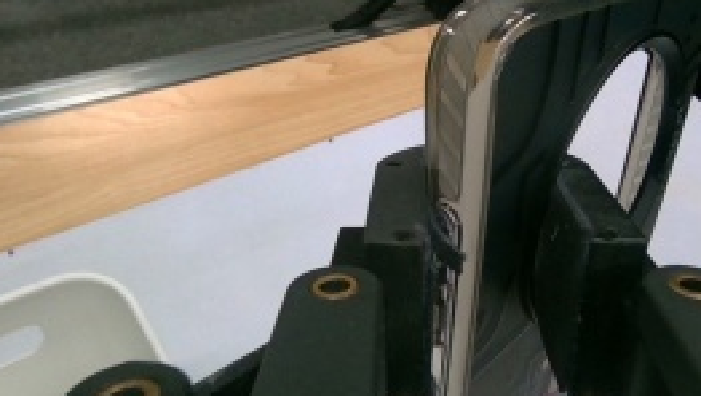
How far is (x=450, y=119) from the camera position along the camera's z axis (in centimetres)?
7.8

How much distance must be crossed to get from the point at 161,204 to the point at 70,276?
14.3 centimetres

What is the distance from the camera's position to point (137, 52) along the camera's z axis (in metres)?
1.408

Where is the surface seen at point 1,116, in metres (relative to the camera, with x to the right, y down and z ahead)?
(-0.668, -0.158, 1.196)

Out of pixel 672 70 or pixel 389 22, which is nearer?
pixel 672 70

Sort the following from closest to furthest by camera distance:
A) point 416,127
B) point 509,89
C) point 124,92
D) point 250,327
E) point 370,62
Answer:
point 509,89 → point 250,327 → point 416,127 → point 370,62 → point 124,92

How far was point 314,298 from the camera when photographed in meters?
0.072

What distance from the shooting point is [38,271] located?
0.322 m

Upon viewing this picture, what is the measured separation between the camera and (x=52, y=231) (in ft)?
1.175

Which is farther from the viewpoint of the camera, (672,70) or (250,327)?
(250,327)

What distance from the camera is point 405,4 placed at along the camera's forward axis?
1.784 metres

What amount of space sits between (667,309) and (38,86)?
1.399 meters

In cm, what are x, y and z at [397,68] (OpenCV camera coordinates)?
(4.3, -11.7, 52.0)

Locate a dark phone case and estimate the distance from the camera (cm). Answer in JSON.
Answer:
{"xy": [515, 145], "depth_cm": 7.7}

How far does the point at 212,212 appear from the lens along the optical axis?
36.6cm

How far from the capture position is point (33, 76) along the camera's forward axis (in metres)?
1.300

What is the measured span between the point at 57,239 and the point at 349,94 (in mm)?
243

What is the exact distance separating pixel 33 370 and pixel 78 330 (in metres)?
0.027
